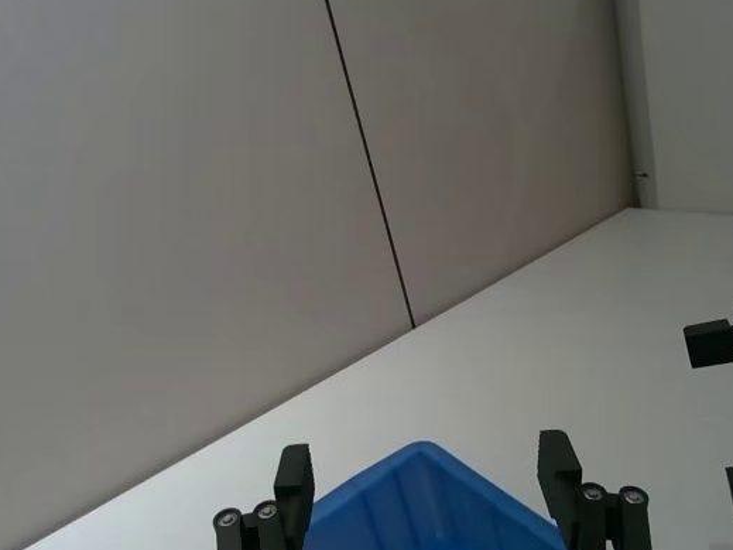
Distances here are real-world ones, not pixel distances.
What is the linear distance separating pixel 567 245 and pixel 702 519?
464 millimetres

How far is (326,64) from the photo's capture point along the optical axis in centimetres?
52.4

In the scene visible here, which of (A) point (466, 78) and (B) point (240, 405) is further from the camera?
(A) point (466, 78)

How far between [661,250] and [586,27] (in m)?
0.300

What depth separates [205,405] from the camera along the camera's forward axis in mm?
512

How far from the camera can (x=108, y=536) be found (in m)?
0.429

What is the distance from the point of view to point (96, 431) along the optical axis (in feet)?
1.523

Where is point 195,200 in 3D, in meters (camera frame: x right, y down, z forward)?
(-0.145, -0.064, 0.481)

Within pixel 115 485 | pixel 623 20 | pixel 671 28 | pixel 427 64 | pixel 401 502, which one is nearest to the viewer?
pixel 401 502

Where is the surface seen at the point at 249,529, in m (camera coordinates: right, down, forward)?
(-0.032, 0.070, 0.154)

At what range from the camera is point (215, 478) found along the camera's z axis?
46.6 cm

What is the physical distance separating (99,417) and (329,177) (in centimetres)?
29.0

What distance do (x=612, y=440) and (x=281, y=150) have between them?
0.365m

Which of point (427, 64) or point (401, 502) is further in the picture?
point (427, 64)

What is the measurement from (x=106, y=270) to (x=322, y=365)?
0.736ft

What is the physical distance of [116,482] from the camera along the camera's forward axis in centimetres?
47.9

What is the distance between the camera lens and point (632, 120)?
0.741 m

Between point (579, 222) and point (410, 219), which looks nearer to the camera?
point (410, 219)

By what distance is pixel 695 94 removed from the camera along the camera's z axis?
25.58 inches

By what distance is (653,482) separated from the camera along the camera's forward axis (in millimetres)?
343

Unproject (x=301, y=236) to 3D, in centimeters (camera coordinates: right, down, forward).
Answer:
(-6.2, -3.7, 53.9)

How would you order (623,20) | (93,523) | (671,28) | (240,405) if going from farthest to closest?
(623,20) > (671,28) > (240,405) > (93,523)

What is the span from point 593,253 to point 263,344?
1.380ft
